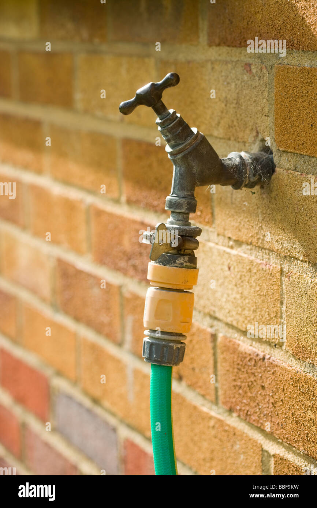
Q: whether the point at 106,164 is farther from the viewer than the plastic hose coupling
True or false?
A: true
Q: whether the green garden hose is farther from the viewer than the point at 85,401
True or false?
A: false
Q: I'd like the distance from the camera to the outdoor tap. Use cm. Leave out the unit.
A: 68.0
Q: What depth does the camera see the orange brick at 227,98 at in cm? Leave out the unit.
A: 76.6
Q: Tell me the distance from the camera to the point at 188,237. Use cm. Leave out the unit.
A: 68.7
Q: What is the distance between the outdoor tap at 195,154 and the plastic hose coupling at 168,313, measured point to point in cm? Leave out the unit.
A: 11.9
